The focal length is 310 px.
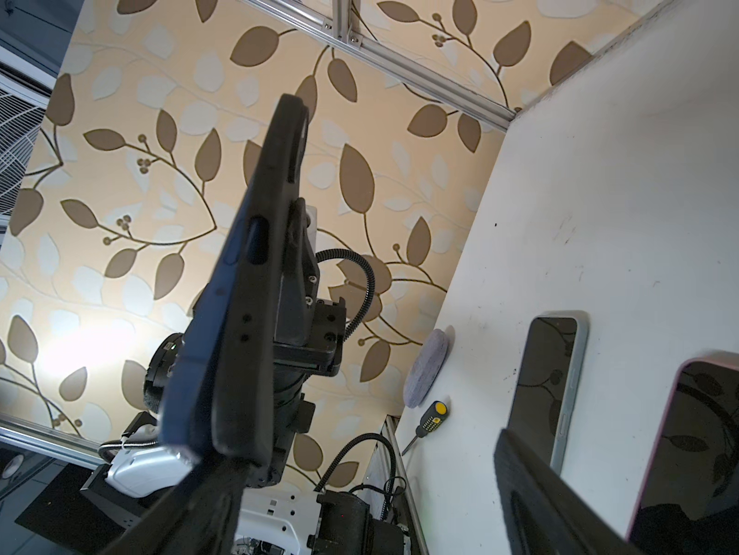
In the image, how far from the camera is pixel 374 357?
0.76 m

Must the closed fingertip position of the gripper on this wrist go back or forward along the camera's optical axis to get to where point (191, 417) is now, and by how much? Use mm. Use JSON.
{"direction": "back", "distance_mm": 25}

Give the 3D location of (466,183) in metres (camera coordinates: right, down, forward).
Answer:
(0.234, -0.214, 0.748)

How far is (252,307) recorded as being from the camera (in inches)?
3.36

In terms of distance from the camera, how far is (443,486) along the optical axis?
45.1cm

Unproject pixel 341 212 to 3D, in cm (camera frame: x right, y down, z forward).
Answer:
(-6.6, -14.5, 72.5)

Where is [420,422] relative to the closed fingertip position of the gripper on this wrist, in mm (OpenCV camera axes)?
(88, 183, 440)

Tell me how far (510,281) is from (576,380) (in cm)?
19.4

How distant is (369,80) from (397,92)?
0.07 metres

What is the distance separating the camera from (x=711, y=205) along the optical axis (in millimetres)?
237

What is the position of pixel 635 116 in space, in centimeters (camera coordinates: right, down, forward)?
(29.5, -16.7, 34.0)

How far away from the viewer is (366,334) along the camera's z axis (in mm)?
757

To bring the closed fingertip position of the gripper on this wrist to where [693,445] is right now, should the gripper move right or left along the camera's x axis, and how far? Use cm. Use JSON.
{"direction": "right", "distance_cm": 20.1}

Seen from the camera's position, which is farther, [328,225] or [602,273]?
[328,225]

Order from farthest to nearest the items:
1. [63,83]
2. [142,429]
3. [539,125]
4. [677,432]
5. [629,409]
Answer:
[63,83], [539,125], [142,429], [629,409], [677,432]

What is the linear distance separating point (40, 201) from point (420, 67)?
2.847 feet

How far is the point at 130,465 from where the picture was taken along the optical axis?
0.34 metres

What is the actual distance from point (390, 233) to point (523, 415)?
1.582 feet

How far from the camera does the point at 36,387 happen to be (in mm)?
695

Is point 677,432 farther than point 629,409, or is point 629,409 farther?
point 629,409

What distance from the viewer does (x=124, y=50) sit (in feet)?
2.14

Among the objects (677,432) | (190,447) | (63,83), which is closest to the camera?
(190,447)

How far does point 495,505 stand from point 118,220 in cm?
84.2

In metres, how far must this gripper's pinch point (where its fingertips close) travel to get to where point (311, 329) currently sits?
0.12

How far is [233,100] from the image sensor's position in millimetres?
682

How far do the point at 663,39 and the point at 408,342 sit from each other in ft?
2.06

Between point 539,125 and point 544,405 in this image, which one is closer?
point 544,405
